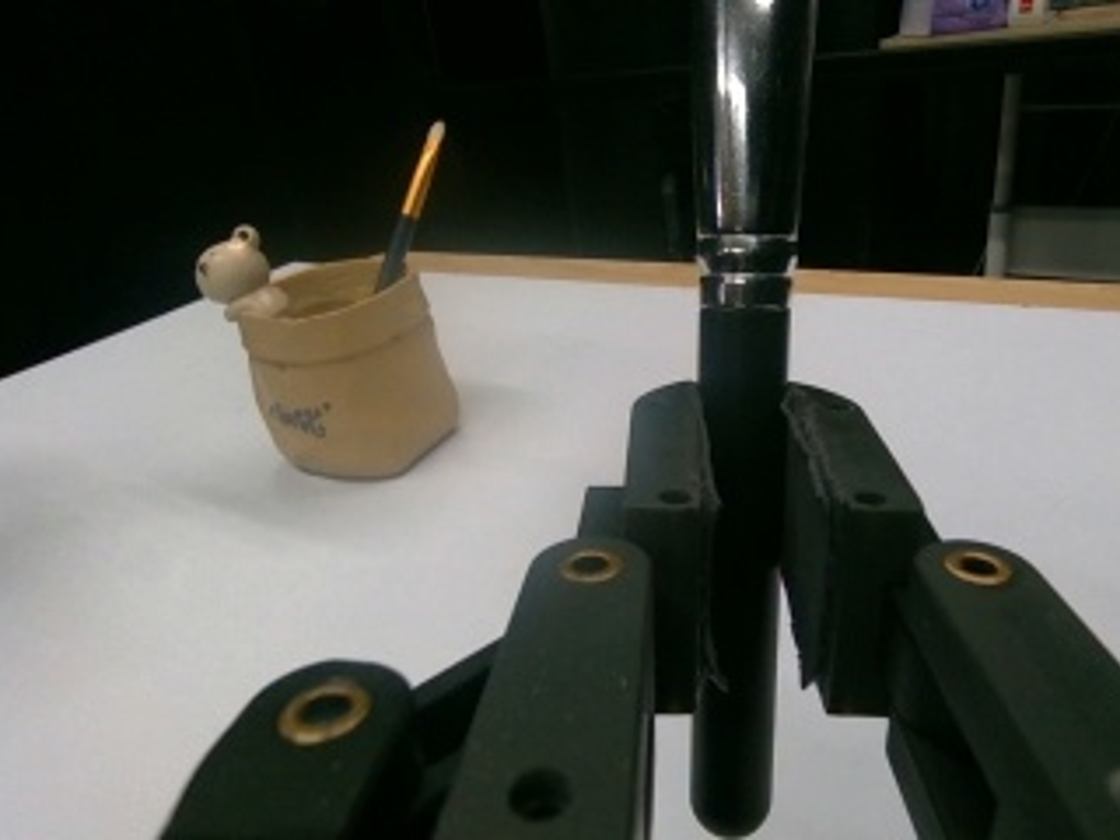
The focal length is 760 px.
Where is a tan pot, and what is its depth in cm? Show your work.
Pixel: (351, 386)
Endpoints: (257, 403), (436, 343)
Span in the image = √((436 - 257)² + (403 - 343)²) = 189 px
True span ≈ 7.8 cm
Depth = focal length × true span / span in the image = 760 × 7.8 / 189 = 31.4 cm
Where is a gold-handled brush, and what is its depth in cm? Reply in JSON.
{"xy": [400, 246], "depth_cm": 32.5}
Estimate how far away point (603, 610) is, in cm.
6.3
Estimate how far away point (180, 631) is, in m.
0.255
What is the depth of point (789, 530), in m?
0.088
